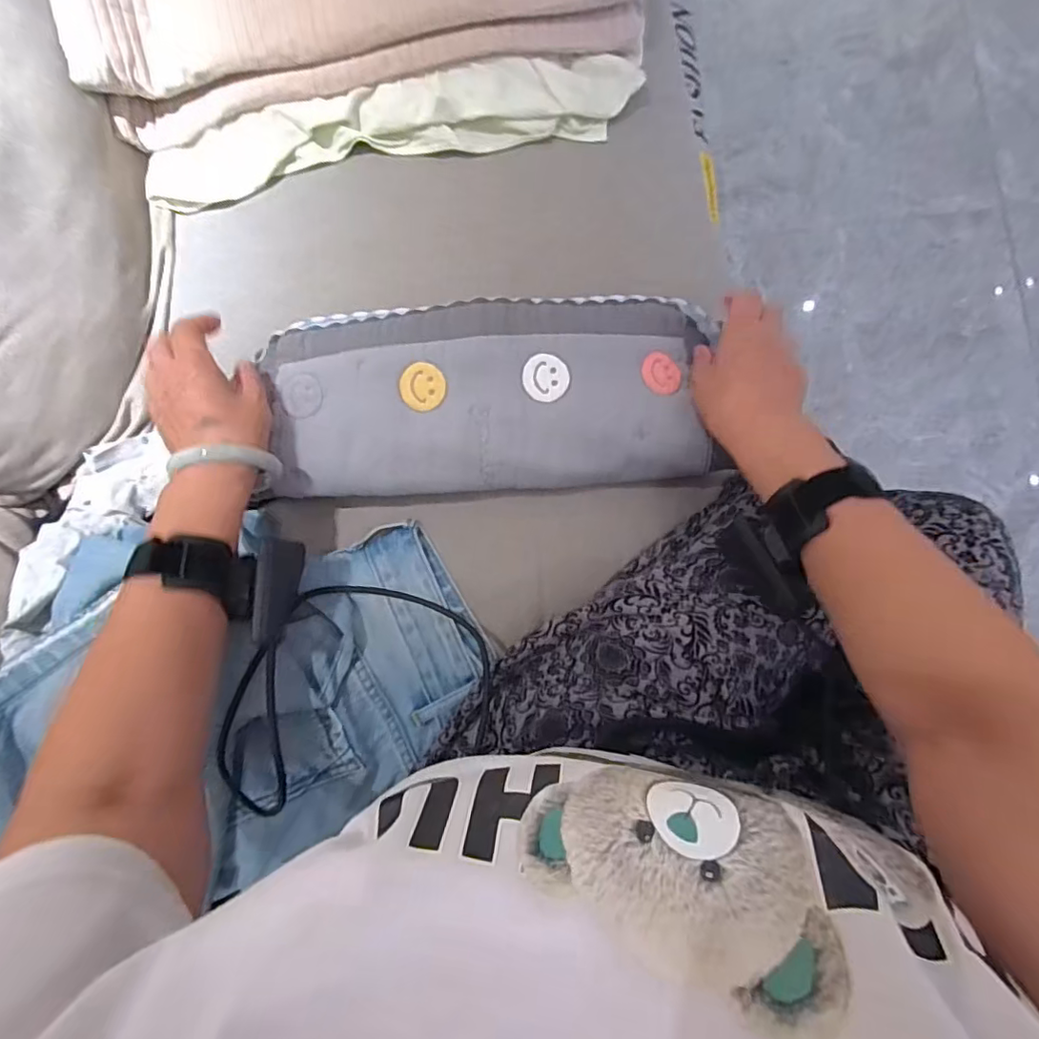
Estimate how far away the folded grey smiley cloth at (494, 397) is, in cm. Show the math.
Edge pixels: (259, 364), (712, 340)
Physical span ≈ 34.9 cm
Span in pixels = √((712 − 259)² + (364 − 340)²) = 454 px
Focal length ≈ 560 px
Distance = focal length × physical span ÷ span in pixels = 560 × 34.9 ÷ 454 = 43.0 cm
